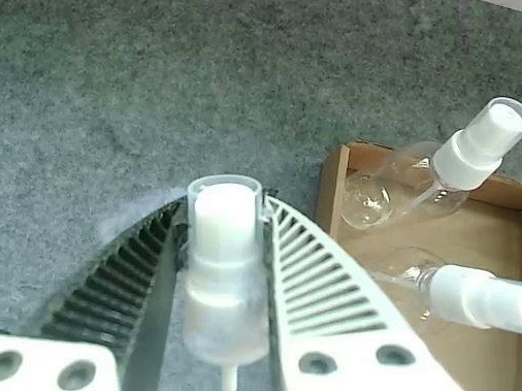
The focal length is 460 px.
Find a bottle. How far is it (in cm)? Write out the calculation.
Position in the image: (426, 178)
Edges: (424, 141), (458, 206)
Span in pixels = sqrt((458 - 424)**2 + (206 - 141)**2) = 73 px
Physical span ~ 3.6 cm
Depth = focal length * physical span / span in pixels = 460 * 3.6 / 73 = 22.7 cm
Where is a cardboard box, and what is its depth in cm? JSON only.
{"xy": [493, 235], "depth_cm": 31.5}
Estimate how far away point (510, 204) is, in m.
0.314
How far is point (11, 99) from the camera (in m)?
0.306
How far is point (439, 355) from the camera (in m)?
0.289
